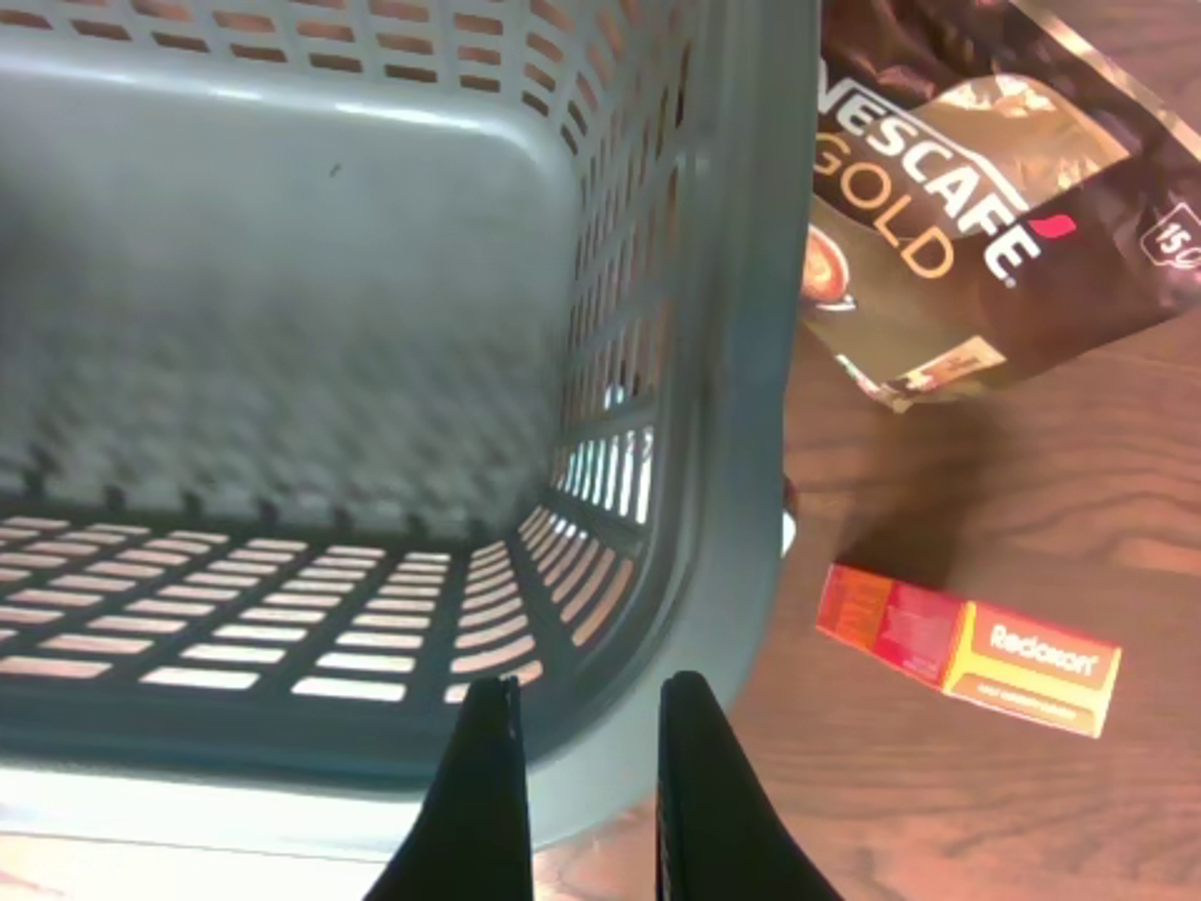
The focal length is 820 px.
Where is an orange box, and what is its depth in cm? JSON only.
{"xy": [1002, 661], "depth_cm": 31.3}
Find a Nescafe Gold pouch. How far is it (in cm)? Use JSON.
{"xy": [1034, 216], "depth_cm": 30.9}
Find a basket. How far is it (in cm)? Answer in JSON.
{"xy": [306, 276], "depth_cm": 40.8}
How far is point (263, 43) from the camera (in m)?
0.379
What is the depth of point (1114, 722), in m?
0.470
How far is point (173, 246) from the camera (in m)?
0.402
